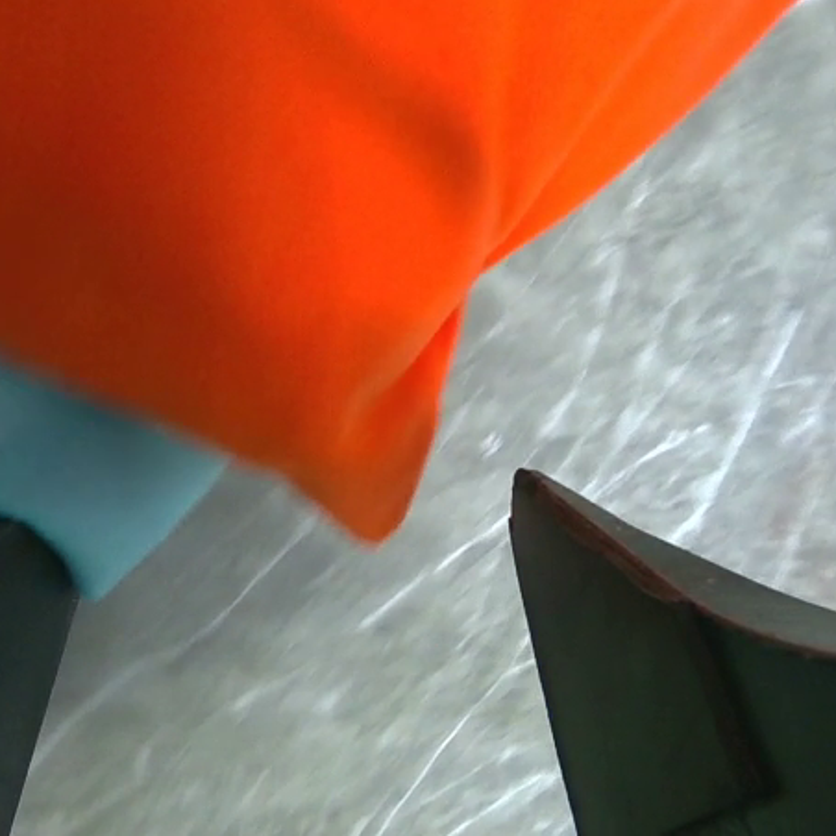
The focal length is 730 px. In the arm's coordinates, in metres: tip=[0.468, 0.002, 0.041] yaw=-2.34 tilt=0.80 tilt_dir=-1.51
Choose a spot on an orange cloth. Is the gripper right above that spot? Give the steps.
Orange cloth: pixel (209, 184)
Where the gripper would land: (289, 475)
Error right in the image ≈ -0.016 m
Error up in the image ≈ 0.060 m
Image right, in the arm's axes = (cos(yaw), sin(yaw)) = (cos(-2.34), sin(-2.34)) = (-0.696, -0.718)
Image up, in the arm's axes = (-sin(yaw), cos(yaw)) = (0.718, -0.696)
Move = error right * image right + error up * image up = -0.016 * (-0.696, -0.718) + 0.060 * (0.718, -0.696) = (0.054, -0.030) m
New position = tip + move = (0.468, 0.002) + (0.054, -0.030) = (0.522, -0.028) m
Length of the move = sqrt(0.054^2 + (-0.030)^2) = 0.062 m
Lined up (within 0.02 m)? 0.062 >= 0.02, so no
